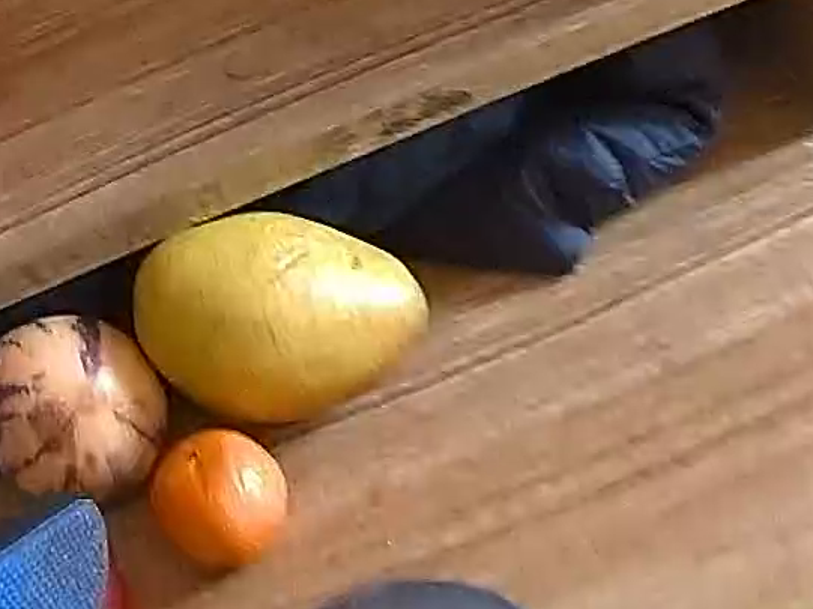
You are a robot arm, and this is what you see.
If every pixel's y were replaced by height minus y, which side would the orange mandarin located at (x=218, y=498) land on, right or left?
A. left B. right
A
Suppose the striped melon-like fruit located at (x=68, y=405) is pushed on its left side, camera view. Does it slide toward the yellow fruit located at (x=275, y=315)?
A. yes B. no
A
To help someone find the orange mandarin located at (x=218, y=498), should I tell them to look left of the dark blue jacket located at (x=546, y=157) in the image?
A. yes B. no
A
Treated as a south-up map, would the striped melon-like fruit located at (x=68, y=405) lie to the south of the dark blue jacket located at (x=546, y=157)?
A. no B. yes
A
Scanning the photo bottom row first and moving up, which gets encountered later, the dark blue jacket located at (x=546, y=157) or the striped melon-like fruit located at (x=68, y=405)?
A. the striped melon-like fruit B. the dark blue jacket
B
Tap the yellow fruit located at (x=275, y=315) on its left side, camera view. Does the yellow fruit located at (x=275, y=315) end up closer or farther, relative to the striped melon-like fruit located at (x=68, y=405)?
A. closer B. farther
B
